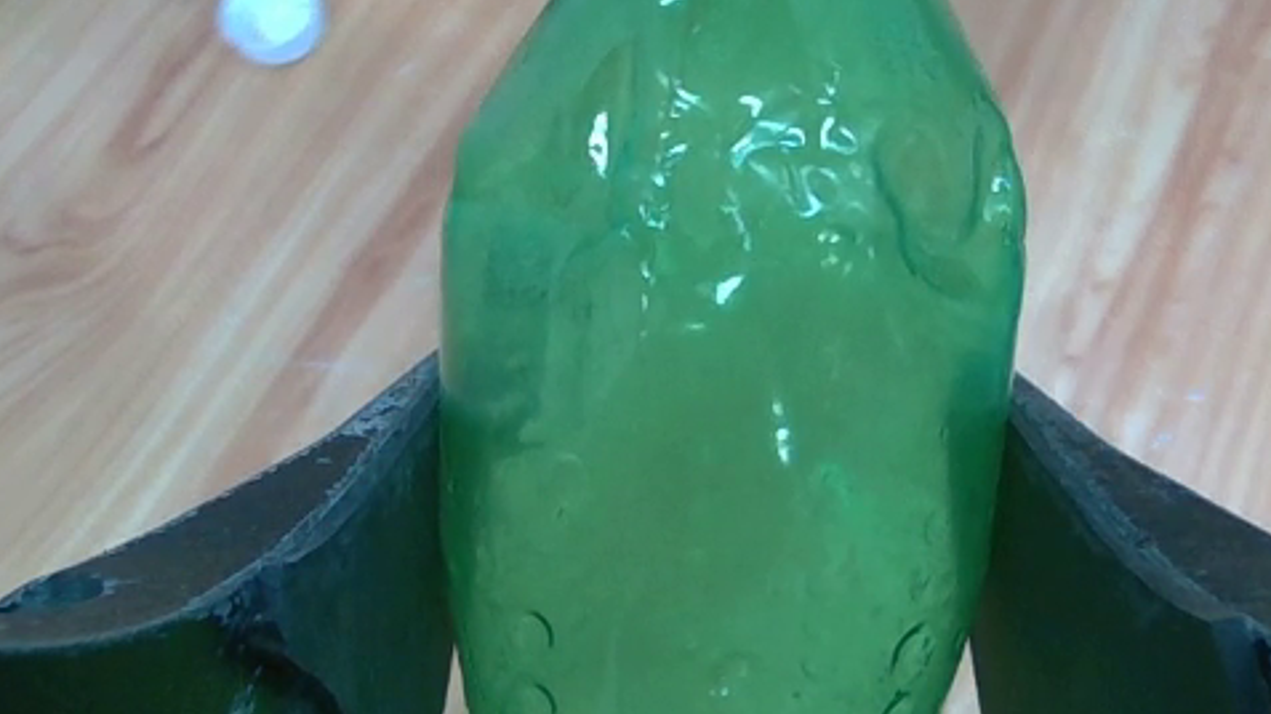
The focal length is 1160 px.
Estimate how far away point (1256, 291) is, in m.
0.328
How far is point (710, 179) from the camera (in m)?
0.098
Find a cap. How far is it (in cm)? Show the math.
Pixel: (270, 9)
Endpoints: (219, 17), (323, 17)
Apparent size = 323 - 219 = 104 px
Actual size: about 3.4 cm
Distance = focal length * actual size / apparent size = 1160 * 3.4 / 104 = 37.9 cm
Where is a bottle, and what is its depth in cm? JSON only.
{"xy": [734, 230], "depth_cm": 9.8}
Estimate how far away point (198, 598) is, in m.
0.072
